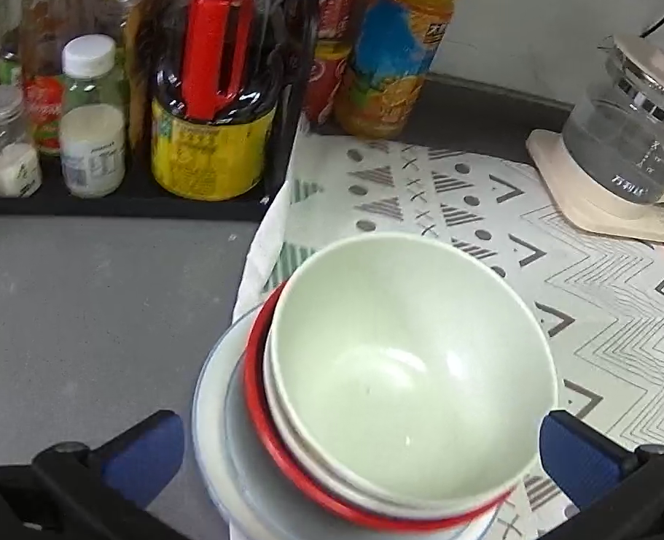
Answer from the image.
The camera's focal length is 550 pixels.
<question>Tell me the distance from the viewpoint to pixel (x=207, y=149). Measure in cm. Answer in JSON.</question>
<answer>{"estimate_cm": 38.7}</answer>
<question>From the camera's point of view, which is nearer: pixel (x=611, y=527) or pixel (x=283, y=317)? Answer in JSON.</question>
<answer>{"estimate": "pixel (x=611, y=527)"}</answer>
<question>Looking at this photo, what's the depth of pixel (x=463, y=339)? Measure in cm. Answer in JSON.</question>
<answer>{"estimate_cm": 31.1}</answer>
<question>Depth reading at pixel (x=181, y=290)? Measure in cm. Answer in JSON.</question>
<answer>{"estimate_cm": 40.0}</answer>
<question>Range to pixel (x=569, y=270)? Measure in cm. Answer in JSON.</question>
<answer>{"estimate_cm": 51.3}</answer>
